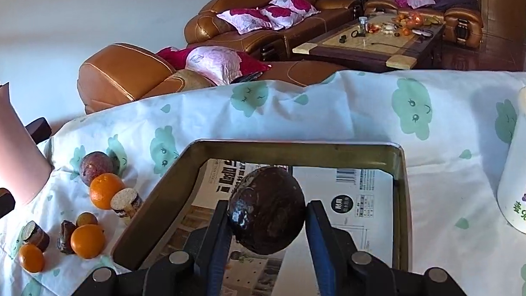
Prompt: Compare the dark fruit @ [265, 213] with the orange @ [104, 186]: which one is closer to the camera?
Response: The dark fruit

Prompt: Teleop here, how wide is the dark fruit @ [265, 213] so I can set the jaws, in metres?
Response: 0.033 metres

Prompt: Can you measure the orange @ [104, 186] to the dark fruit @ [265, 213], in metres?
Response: 0.244 metres

